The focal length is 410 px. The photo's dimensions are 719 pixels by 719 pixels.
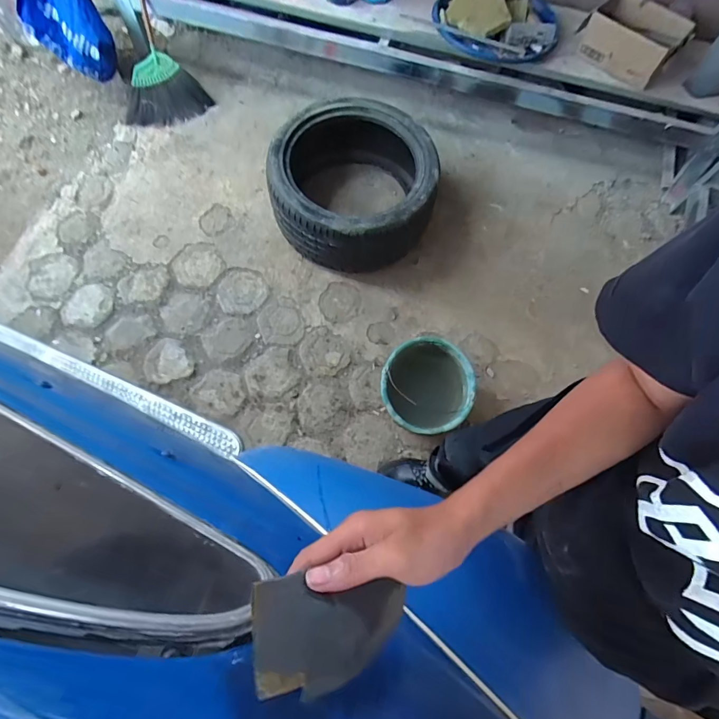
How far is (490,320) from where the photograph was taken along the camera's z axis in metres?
1.584

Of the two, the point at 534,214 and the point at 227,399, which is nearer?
the point at 227,399

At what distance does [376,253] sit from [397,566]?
129.8 centimetres

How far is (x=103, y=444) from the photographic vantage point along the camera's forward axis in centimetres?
50.9

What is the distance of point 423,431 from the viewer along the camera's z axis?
1200mm

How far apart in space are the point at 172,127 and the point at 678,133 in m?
1.946

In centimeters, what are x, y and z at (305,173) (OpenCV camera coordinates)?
(-24.7, -85.8, 189.3)

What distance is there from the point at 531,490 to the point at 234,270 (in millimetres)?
1427

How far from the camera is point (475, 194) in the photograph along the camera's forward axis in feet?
5.376

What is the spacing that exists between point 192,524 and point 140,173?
1.669 m

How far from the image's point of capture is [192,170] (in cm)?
163.6

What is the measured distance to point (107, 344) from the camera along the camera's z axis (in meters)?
1.436

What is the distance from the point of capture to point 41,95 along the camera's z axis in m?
1.786

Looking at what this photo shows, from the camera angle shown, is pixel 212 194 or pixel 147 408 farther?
pixel 212 194

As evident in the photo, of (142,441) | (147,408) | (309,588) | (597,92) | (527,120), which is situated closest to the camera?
(309,588)

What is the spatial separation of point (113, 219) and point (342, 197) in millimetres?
889

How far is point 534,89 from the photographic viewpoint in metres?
1.483

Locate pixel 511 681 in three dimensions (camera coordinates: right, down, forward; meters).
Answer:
(0.199, 0.422, 0.539)

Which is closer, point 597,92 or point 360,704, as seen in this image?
point 360,704

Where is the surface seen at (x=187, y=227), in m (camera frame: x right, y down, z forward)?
(-0.667, -0.511, 1.593)

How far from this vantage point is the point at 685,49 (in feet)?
4.397

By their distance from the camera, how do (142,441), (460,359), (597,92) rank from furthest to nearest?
(597,92) → (460,359) → (142,441)

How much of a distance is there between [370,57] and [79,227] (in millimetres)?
1272
